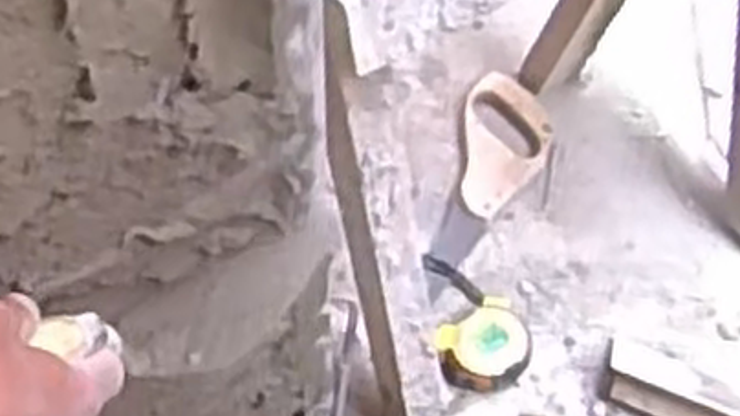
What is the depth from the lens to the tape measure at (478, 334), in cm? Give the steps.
Opposite edges: (446, 260), (465, 391)
Real size across the line of sight: about 12.5 cm
Apparent size = sqrt((465 - 446)^2 + (391 - 260)^2) = 132 px
Focal length: about 1360 px
Distance = focal length * real size / apparent size = 1360 * 12.5 / 132 = 128.8 cm
